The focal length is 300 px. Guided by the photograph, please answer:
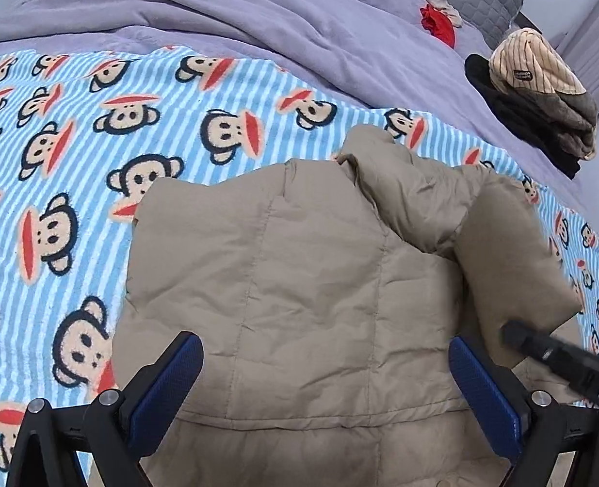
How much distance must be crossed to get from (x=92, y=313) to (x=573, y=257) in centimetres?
78.8

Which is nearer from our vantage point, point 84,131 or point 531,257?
point 531,257

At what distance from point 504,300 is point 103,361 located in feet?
1.02

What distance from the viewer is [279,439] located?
0.17m

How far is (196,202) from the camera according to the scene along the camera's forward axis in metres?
0.22

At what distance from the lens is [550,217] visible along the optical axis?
455 mm

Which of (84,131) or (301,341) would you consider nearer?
(301,341)

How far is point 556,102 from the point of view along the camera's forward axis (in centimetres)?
45.7

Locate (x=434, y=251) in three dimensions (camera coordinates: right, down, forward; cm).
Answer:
(13.7, 0.8, 28.2)

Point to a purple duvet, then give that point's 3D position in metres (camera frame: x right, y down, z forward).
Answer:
[225, 13], at (-0.136, -0.392, 0.391)

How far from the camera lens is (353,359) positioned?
7.94 inches

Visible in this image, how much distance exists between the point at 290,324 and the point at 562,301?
19.2cm

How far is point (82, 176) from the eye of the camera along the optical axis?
234mm

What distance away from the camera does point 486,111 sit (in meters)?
0.54

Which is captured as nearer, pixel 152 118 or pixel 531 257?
pixel 531 257

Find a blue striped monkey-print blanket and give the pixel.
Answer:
(55, 151)

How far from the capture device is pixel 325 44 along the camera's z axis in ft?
1.41

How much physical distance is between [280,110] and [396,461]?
0.38 metres

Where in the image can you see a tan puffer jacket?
(313,285)

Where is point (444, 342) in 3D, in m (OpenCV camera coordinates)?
(0.126, 0.087, 0.229)
